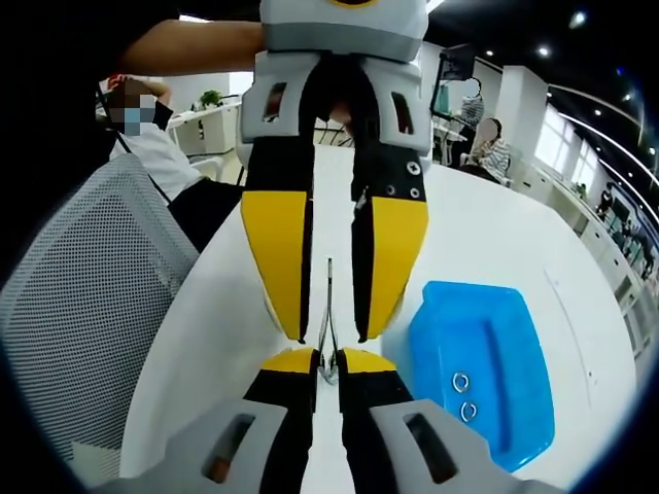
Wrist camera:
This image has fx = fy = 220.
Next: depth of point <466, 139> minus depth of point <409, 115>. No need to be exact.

About 1.60 m.

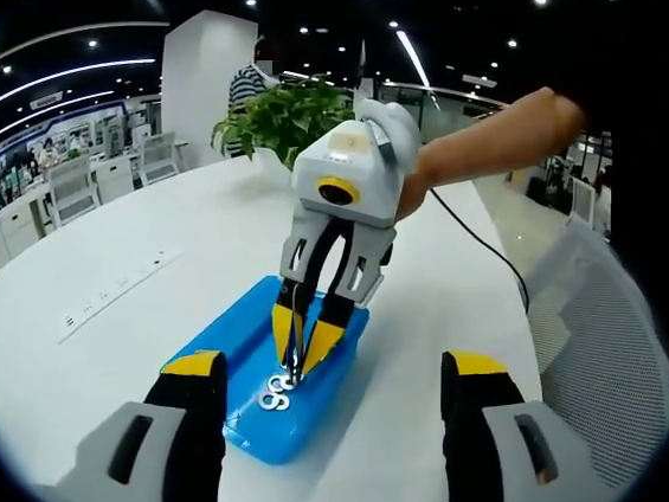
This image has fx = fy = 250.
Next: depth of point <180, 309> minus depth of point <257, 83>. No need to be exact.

About -0.91 m.

